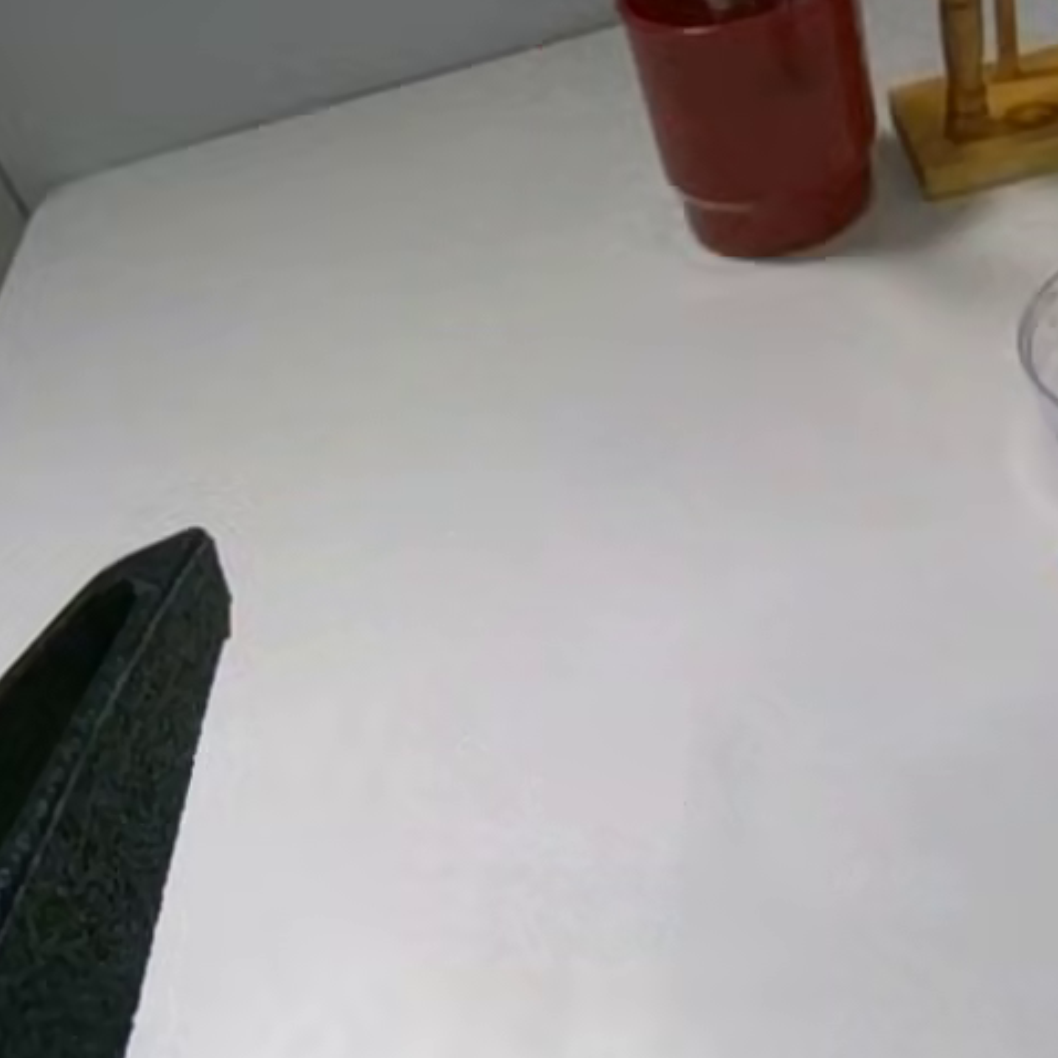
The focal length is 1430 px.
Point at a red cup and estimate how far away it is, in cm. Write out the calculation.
Pixel: (758, 78)
Opposite edges: (649, 113), (866, 72)
Size in pixels = sqrt((866 - 649)^2 + (113 - 72)^2) = 221 px
True size ≈ 7.2 cm
Depth = focal length * true size / size in pixels = 1430 * 7.2 / 221 = 46.6 cm
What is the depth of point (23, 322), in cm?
59.3
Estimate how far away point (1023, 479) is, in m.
0.397
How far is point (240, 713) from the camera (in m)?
0.408
